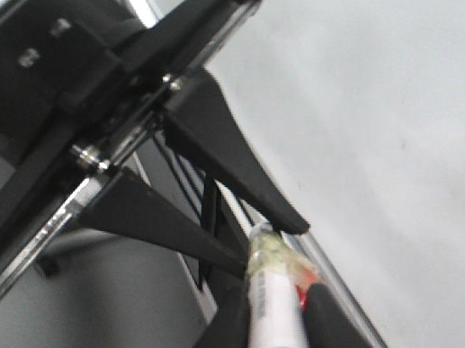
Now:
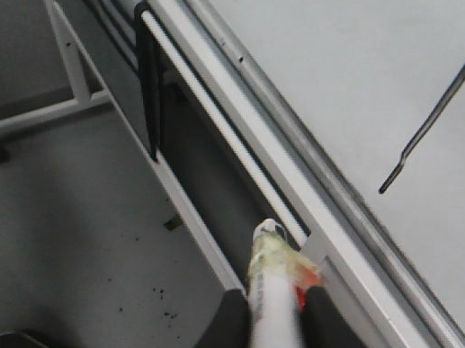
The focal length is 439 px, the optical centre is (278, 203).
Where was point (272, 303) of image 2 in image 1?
moved
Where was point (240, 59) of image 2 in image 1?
hidden
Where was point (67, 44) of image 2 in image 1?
hidden
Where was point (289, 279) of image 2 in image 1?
moved
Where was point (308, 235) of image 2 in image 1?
out of view
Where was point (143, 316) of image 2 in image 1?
out of view
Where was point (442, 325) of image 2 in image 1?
out of view
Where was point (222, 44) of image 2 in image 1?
hidden
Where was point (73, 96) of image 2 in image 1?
hidden
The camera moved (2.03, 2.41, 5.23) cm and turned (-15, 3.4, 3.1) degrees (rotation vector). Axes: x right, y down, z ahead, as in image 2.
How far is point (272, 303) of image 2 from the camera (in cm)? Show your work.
In image 1: it moved, so can't triangulate
Estimated depth ≈ 10.1 cm
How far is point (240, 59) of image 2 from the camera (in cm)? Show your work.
In image 1: hidden, so can't triangulate
Estimated depth ≈ 30.6 cm
